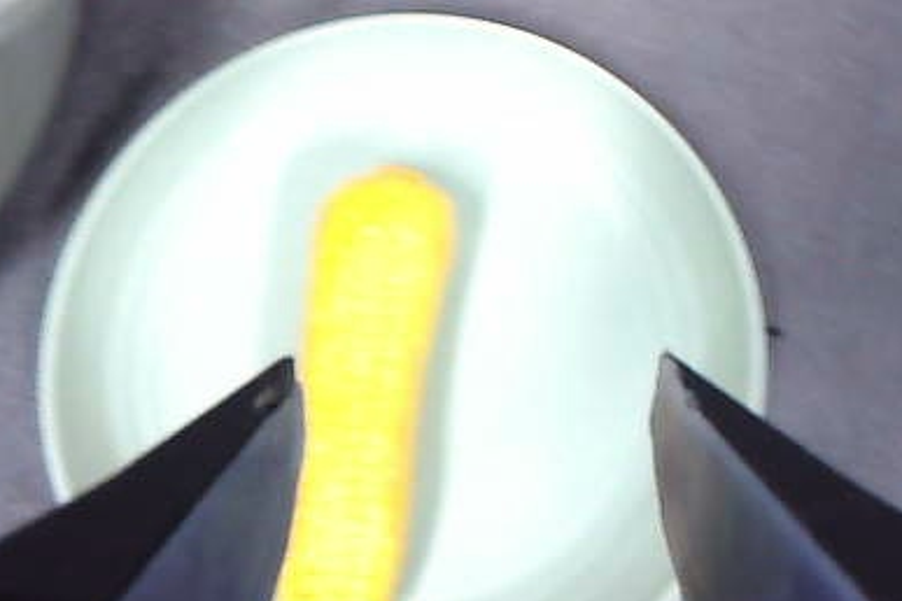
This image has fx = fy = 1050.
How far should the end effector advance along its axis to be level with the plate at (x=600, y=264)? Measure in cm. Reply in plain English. The along-axis distance from the fingertips to the plate at (x=600, y=264) works out to 18.0 cm.
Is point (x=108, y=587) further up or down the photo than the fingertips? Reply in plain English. Point (x=108, y=587) is further down in the photo.
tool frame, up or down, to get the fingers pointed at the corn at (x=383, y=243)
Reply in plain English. To aim directly at the corn at (x=383, y=243), the end effector must shift, in its own frame, down.
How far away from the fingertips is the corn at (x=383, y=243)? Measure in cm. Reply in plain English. From the end effector fingertips to the corn at (x=383, y=243) it is 15.8 cm.
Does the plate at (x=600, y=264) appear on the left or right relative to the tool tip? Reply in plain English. The plate at (x=600, y=264) lies to the gripper's right.
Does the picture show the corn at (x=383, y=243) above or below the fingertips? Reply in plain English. The corn at (x=383, y=243) appears above the fingertips in the picture.
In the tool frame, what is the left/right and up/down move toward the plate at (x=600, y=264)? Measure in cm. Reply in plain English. To line the gripper up with the plate at (x=600, y=264) in its own frame, it should move 3.7 cm to the right and 7.0 cm down.
